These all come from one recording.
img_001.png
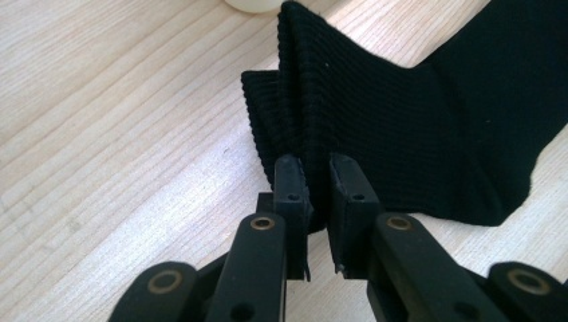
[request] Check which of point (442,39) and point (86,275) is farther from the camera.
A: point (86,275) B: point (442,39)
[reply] B
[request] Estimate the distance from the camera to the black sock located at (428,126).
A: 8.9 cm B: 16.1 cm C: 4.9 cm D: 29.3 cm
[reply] B
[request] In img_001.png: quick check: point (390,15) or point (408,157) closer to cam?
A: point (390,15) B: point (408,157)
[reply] B
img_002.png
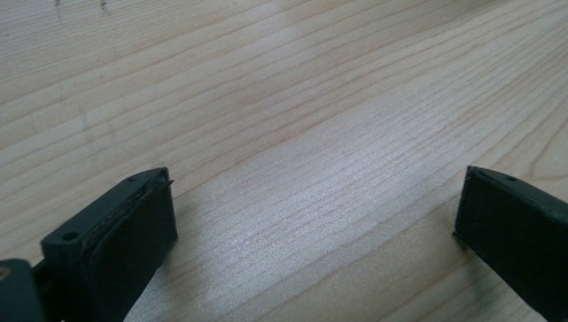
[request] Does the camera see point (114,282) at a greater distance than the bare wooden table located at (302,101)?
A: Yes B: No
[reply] B
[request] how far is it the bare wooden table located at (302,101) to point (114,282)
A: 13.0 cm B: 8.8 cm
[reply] B
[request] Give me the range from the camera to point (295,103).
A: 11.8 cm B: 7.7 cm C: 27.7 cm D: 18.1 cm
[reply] A
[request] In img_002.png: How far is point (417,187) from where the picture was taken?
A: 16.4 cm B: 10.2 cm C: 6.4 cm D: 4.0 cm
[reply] B
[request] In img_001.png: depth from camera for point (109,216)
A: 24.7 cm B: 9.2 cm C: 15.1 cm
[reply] C
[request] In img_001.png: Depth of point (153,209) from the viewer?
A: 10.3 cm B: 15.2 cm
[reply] B
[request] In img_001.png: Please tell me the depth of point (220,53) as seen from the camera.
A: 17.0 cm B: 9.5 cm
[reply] A
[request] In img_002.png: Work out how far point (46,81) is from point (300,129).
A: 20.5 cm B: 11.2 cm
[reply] B
